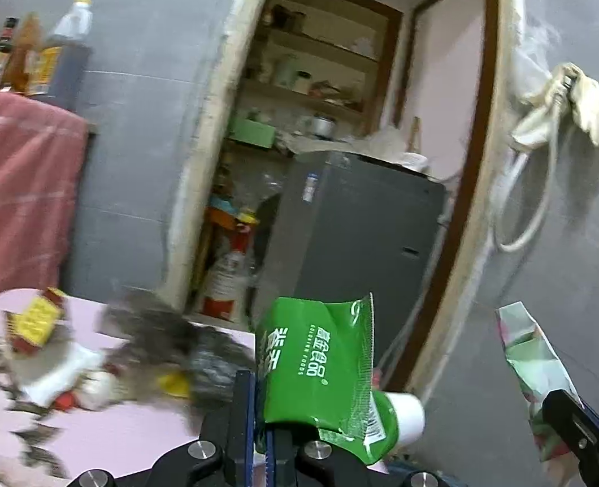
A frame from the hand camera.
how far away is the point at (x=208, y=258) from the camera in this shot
1.6 m
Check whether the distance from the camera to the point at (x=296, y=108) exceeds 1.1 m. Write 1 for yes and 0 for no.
1
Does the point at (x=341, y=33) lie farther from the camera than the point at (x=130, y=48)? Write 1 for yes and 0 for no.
1
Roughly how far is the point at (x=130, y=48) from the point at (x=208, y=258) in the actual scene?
1.2 m
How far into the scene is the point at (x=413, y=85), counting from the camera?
1.7 m
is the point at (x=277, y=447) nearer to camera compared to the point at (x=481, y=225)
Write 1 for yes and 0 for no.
1
